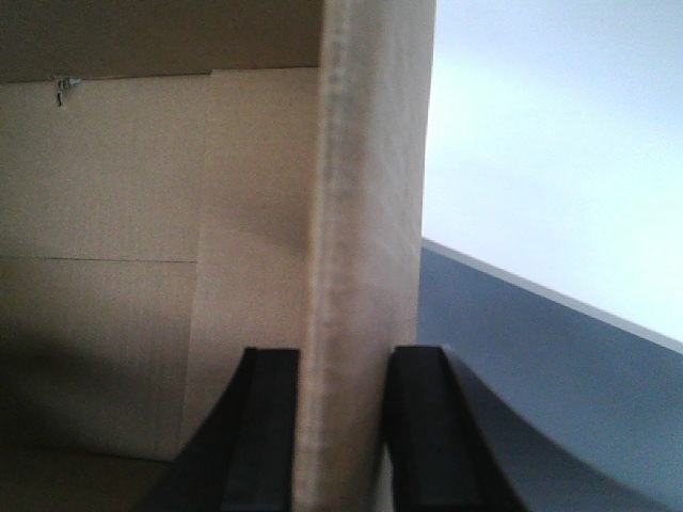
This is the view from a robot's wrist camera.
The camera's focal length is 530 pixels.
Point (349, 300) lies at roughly 76 mm from the camera.
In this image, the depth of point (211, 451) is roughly 81 mm.
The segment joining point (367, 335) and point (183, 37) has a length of 266 mm.
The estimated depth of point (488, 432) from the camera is 80 mm.
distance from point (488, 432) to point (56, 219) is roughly 362 mm
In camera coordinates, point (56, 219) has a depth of 366 mm.
